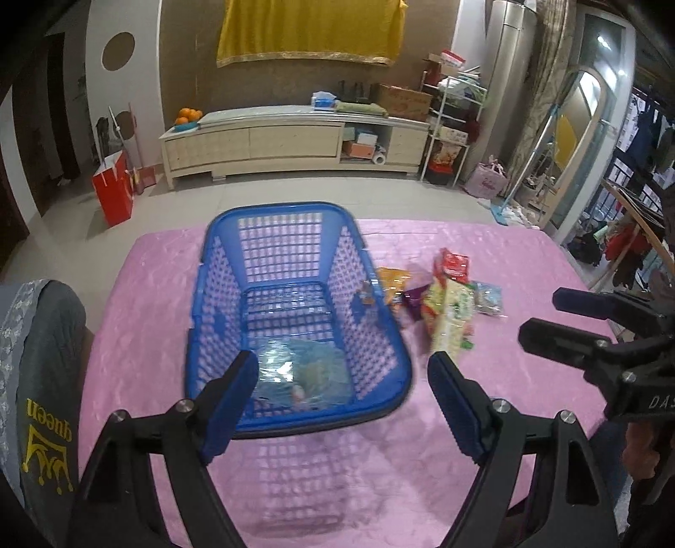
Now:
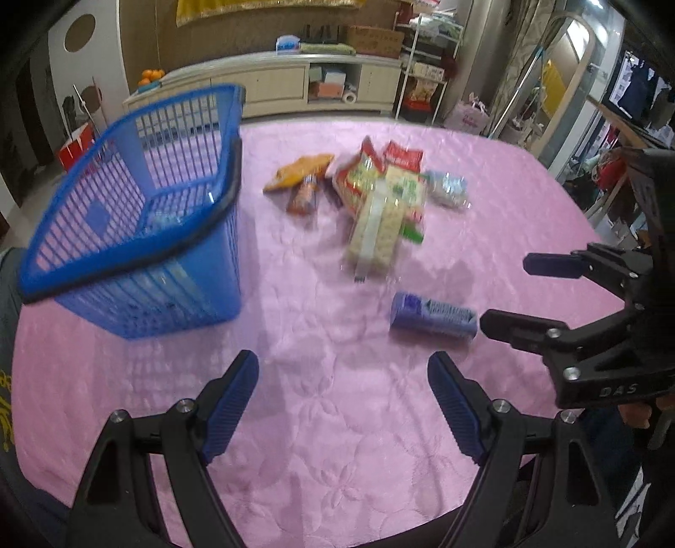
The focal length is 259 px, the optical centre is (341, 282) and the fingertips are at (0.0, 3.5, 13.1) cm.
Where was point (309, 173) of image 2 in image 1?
[394, 293]
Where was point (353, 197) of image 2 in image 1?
[429, 318]
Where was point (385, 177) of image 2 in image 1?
[446, 293]
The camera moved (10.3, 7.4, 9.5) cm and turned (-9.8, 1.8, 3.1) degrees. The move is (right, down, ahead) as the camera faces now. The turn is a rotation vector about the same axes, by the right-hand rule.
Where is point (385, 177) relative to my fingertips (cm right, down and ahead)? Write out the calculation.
Same point in image 1: (446, 293)
Lens distortion: too large to triangulate
Depth ≈ 30.7 cm
Right of the camera ≈ 5.5 cm
Down from the camera ≈ -13.4 cm
Offset = (right, down, depth) - fingertips = (5.5, -13.4, 30.7) - (0.0, 3.5, 13.1) = (5.5, -16.9, 17.6) cm
Would the fingertips close on that exact spot? no
